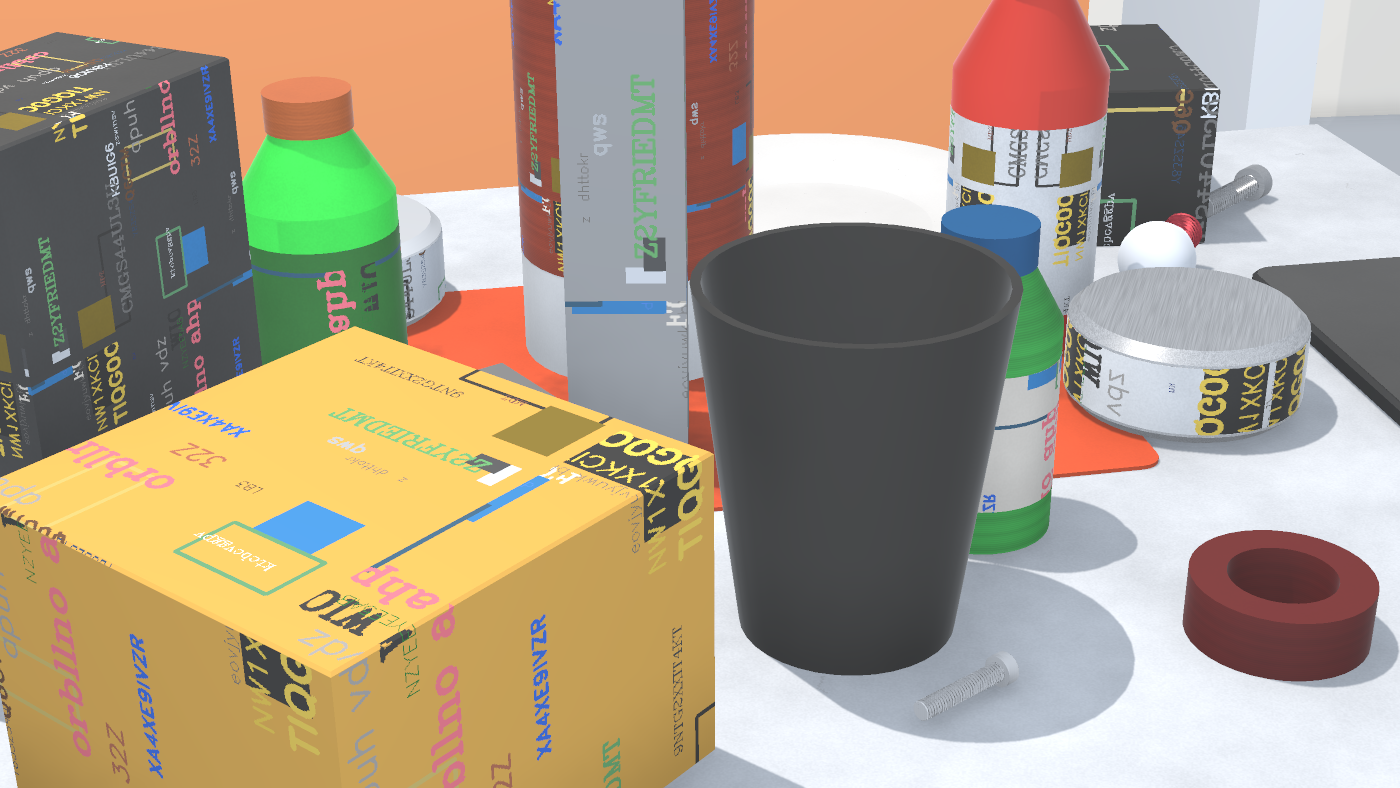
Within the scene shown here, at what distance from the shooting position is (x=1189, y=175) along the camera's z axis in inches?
34.34

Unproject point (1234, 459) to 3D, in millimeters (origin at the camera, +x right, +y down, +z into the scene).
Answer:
(184, 22, 703)

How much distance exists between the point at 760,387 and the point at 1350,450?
26.8cm

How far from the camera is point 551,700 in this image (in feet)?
1.592

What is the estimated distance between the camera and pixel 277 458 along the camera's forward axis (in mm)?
510

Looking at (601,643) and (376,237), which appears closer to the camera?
(601,643)

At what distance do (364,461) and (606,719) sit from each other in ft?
0.287

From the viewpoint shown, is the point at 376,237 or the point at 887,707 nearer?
the point at 887,707

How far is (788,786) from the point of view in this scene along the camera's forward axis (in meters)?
0.537

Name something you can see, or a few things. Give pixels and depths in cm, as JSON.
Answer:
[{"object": "cup", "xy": [852, 431], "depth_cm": 53.9}]

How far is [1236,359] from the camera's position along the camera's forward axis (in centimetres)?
69.6

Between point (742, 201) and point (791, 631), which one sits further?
point (742, 201)

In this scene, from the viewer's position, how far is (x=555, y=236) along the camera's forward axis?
2.434 ft

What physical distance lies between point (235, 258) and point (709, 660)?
0.185m

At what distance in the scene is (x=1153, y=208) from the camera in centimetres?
87.8

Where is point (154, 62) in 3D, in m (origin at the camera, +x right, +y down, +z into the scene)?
(-0.152, -0.092, 0.570)

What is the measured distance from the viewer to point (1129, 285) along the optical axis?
2.459 ft

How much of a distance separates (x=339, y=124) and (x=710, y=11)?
0.436 ft
